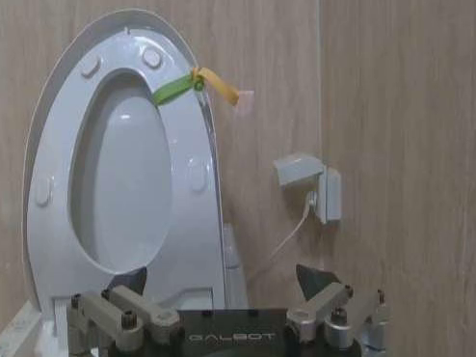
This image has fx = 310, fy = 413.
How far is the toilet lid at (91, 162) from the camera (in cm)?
60.2
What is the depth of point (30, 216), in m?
0.59
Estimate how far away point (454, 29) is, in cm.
38.6
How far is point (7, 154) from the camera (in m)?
0.95
